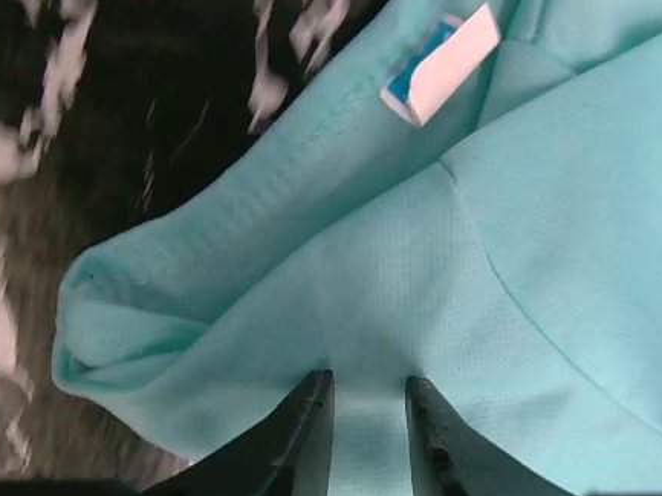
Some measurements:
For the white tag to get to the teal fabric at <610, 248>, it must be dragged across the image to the right.
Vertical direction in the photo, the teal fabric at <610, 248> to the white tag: up.
